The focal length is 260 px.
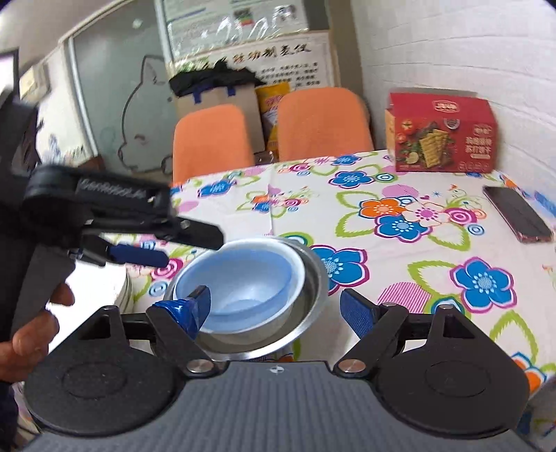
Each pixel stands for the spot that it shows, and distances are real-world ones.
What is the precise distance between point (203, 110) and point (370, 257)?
0.977 meters

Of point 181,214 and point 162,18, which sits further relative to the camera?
point 162,18

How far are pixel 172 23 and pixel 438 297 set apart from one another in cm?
172.3

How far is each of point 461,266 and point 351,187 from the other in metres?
0.247

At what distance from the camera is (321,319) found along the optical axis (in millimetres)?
224

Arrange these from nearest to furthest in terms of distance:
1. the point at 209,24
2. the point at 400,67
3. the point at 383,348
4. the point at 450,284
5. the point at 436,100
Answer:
the point at 383,348
the point at 450,284
the point at 436,100
the point at 400,67
the point at 209,24

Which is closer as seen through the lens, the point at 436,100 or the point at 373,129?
the point at 436,100

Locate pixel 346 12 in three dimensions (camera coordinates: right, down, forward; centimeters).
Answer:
(37.7, -118.8, 103.2)

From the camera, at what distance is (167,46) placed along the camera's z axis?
1160 mm

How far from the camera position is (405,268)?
255 mm

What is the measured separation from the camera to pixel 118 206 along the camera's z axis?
0.107 metres

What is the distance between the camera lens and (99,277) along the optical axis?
301 millimetres

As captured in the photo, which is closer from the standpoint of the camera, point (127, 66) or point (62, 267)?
point (62, 267)

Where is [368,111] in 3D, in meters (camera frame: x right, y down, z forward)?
(0.507, -0.656, 1.311)

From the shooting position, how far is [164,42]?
3.758ft

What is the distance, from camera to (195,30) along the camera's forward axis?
1.119 metres

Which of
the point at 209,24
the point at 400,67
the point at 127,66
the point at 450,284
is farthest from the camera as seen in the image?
the point at 127,66

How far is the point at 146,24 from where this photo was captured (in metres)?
1.083

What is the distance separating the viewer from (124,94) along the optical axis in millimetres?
1344

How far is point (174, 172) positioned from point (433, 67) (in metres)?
1.059

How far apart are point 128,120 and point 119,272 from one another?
164.1cm

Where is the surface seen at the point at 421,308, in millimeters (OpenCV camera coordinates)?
(133, 76, 207)
